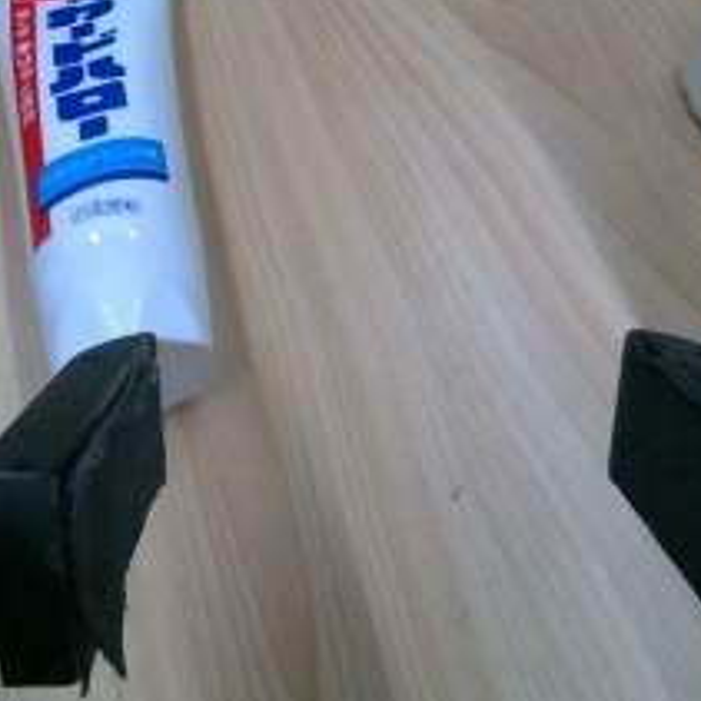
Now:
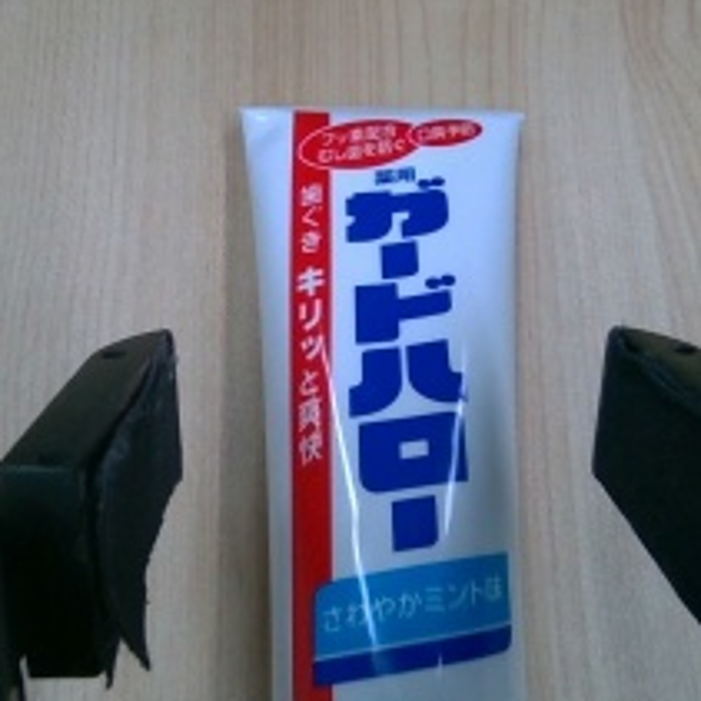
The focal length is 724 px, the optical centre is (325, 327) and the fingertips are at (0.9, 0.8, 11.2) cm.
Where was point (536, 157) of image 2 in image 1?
[194, 3]
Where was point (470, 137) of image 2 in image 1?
out of view
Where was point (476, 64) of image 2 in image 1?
out of view
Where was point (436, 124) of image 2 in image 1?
out of view
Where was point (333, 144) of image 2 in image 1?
out of view
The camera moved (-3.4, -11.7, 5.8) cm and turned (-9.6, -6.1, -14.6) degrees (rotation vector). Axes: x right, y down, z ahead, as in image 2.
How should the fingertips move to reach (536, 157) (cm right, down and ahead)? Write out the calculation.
Same point in image 1: (194, 3)
Lens distortion: small
Corrected for the turn = (194, 3) rotated by (9.6, 6.1, 14.6) degrees = (372, -167)
Parallax in y = -167 - 157 = -324 px
Pixels from centre = -167 - 327 = -494 px
Depth = (focal length · move down - pixels from centre · move ahead) / parallax = (724 · (-11.7) - (-494) · 5.8) / (-324) = (-8470.8 - (-2865.2)) / (-324) = -5605.6 / (-324) = 17.3 cm
Right of the camera = (x - centre x) · depth / focal length = (536 - 325) · 17.3 / 724 = 5.0 cm
Down from the camera = (y - centre y) · depth / focal length = (157 - 327) · 17.3 / 724 = -4.1 cm
From the fingertips = (right, down, depth) - fingertips = (5.0, -4.1, 17.3) - (0.9, 0.8, 11.2) = (4.1, -4.9, 6.1) cm
Between the fingers? no
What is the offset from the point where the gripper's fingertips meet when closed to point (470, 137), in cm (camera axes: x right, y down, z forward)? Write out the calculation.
Same point in image 1: out of view, so can't triangulate
Depth by eye ≈ 14.8 cm
Right of the camera = (x - centre x) · depth / focal length = (470 - 325) · 14.8 / 724 = 3.0 cm
Down from the camera = (y - centre y) · depth / focal length = (137 - 327) · 14.8 / 724 = -3.9 cm
From the fingertips = (right, down, depth) - fingertips = (3.0, -3.9, 14.8) - (0.9, 0.8, 11.2) = (2.1, -4.7, 3.6) cm
Between the fingers? no
